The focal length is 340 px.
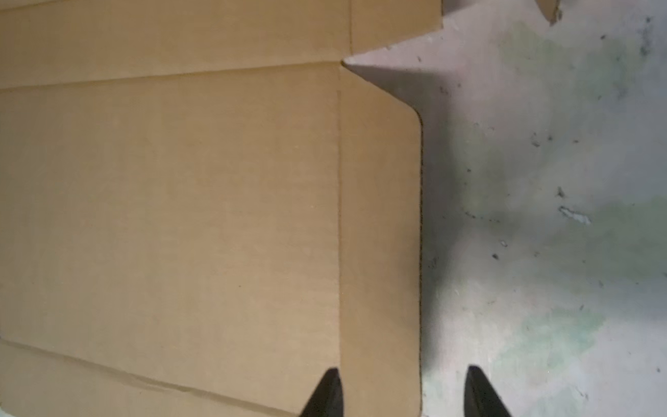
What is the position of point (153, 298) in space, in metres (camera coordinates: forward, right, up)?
(0.221, -0.099, -0.047)

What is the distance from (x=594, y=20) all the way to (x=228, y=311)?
20.6 cm

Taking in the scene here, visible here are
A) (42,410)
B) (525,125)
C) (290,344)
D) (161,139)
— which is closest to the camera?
(525,125)

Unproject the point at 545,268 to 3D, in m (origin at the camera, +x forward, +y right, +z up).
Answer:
(0.125, 0.084, -0.022)

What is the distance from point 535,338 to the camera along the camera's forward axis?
0.130 meters

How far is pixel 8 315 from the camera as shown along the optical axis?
289 millimetres

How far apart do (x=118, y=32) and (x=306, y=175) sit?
0.453ft

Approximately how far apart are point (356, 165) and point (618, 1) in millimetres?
114

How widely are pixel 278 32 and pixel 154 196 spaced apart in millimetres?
111

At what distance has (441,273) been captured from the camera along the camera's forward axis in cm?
14.5

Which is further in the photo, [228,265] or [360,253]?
[228,265]

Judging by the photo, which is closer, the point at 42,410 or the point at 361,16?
the point at 361,16

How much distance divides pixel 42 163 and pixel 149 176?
3.55 inches

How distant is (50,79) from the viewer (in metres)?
0.240

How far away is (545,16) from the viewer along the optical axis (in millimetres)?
111

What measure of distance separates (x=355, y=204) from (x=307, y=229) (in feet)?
0.093

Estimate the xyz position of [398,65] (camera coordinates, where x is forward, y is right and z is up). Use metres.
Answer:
(0.141, 0.028, 0.057)

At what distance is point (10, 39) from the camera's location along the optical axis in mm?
252

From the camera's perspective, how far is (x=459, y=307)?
143 mm

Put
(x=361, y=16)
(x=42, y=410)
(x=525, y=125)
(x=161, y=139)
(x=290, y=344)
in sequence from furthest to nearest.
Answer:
(x=42, y=410), (x=161, y=139), (x=290, y=344), (x=361, y=16), (x=525, y=125)

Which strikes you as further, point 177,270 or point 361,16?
point 177,270

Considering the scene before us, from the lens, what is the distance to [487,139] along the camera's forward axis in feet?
0.423

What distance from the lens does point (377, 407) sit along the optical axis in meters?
0.157
